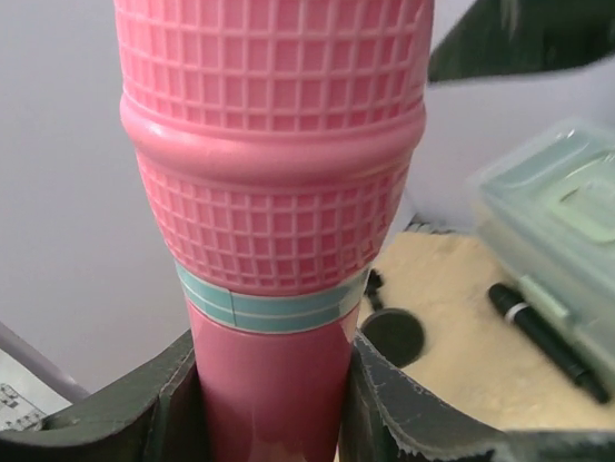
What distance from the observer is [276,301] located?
75mm

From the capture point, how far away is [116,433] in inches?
2.41

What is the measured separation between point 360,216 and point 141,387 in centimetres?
5.2

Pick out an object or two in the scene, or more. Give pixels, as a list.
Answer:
- black microphone [548, 337]

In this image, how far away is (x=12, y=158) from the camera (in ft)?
2.067

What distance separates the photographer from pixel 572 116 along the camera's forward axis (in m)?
0.706

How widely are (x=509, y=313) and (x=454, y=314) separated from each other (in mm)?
114

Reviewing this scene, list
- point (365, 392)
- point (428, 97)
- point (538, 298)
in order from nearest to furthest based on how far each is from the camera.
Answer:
1. point (365, 392)
2. point (538, 298)
3. point (428, 97)

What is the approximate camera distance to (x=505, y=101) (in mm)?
763

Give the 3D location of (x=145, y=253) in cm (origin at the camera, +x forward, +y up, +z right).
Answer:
(74.0, -3.5, -25.2)

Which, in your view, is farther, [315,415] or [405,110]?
[315,415]

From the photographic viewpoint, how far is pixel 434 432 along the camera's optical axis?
67 millimetres

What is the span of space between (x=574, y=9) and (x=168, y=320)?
28.25 inches

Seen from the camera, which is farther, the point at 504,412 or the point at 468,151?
the point at 468,151

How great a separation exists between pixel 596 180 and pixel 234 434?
0.596 meters

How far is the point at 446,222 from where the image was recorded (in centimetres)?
106.7

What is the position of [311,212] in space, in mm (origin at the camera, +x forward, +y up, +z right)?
(64, 2, 1)

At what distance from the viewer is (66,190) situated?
0.671 metres
